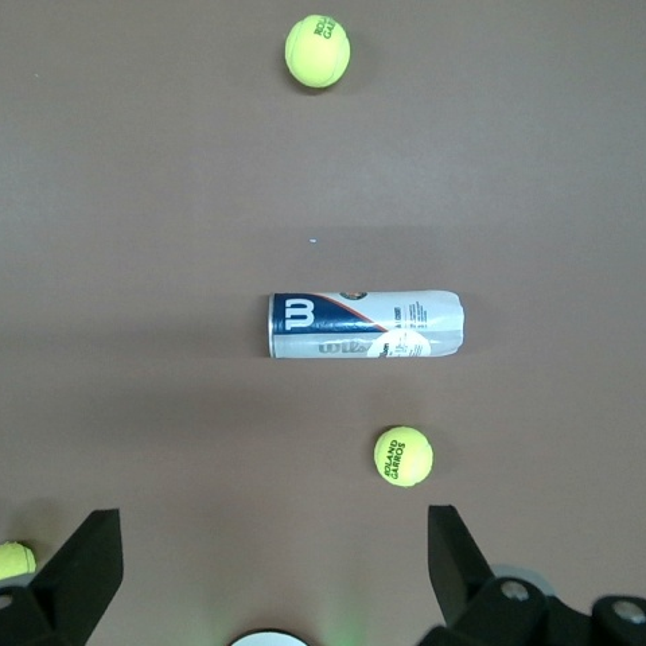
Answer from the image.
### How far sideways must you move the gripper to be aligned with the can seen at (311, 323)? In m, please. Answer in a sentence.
Measured left/right from the fingertips, the can seen at (311, 323) sits 0.016 meters to the right.

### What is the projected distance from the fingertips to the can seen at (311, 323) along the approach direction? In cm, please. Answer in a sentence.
To be level with the can seen at (311, 323), the gripper must still advance 39.6 centimeters.

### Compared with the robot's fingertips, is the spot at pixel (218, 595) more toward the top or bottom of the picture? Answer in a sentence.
The spot at pixel (218, 595) is closer to the bottom edge than the robot's fingertips.

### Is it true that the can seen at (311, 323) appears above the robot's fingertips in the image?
Yes.

